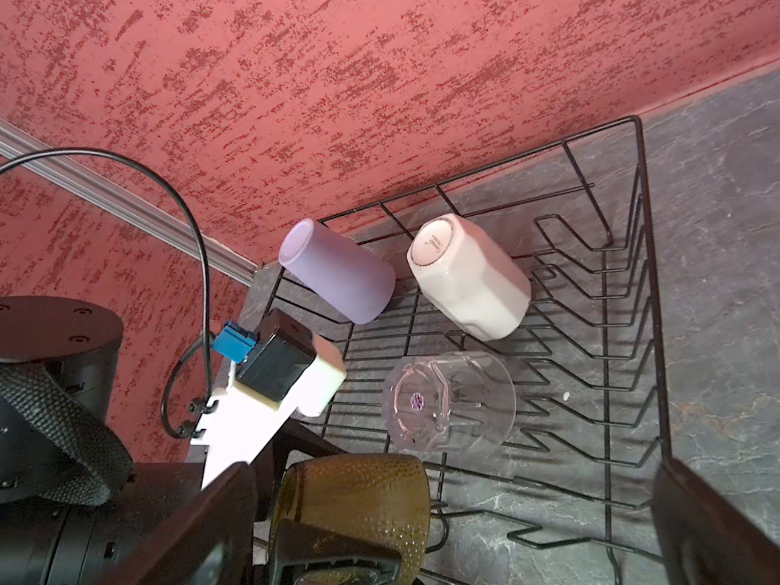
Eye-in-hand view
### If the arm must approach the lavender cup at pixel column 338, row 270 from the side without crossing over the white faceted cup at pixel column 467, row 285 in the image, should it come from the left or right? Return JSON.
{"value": "left"}

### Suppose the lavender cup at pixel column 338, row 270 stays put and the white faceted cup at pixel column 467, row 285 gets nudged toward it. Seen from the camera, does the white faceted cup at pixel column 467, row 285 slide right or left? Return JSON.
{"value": "left"}

